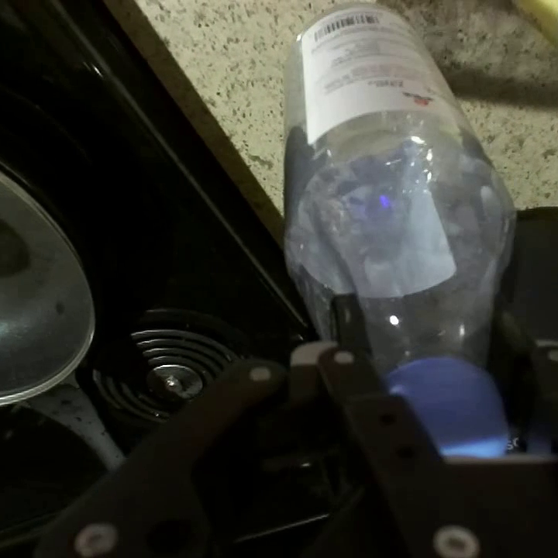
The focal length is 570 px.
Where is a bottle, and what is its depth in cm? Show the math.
Position in the image: (399, 211)
Opposite edges: (286, 229), (513, 230)
Apparent size = sqrt((513 - 286)^2 + (230 - 229)^2) = 227 px
Real size: about 7.0 cm
Depth = focal length * real size / apparent size = 570 * 7.0 / 227 = 17.6 cm
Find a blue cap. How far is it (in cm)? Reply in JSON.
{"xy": [448, 390], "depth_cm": 13.8}
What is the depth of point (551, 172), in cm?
49.2
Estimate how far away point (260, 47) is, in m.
0.408
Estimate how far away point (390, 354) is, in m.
0.153
